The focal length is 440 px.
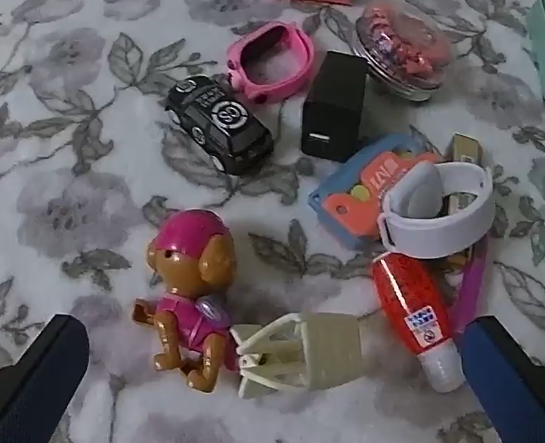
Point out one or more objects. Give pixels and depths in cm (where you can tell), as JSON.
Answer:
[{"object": "red-white glue bottle", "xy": [415, 318], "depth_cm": 20.0}, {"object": "round tin", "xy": [400, 48], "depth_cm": 24.3}, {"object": "white band", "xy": [436, 217]}, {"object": "beige plug adapter", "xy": [303, 354]}, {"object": "black charger cube", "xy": [336, 106], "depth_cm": 21.8}, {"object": "pink watch case", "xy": [271, 59], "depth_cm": 28.5}]

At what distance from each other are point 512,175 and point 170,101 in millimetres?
221

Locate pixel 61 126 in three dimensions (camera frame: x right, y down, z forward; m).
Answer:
(-0.136, -0.060, 0.257)

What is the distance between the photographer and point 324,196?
22.4 cm

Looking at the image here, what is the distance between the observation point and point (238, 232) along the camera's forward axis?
233mm

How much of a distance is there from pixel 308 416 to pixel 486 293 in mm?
117

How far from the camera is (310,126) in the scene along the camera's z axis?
0.235m

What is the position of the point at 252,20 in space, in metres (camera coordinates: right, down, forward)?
(-0.015, -0.147, 0.301)

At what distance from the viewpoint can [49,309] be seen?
21.0cm

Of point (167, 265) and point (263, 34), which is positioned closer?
point (167, 265)

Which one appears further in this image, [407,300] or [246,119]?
[246,119]

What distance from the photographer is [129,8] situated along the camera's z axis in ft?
0.999

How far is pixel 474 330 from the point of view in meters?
0.105

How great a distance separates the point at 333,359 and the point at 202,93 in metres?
0.157

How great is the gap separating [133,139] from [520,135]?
258 millimetres

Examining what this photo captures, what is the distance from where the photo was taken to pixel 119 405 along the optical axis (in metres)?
0.193

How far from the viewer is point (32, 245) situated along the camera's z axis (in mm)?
224

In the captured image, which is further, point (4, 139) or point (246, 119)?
point (4, 139)
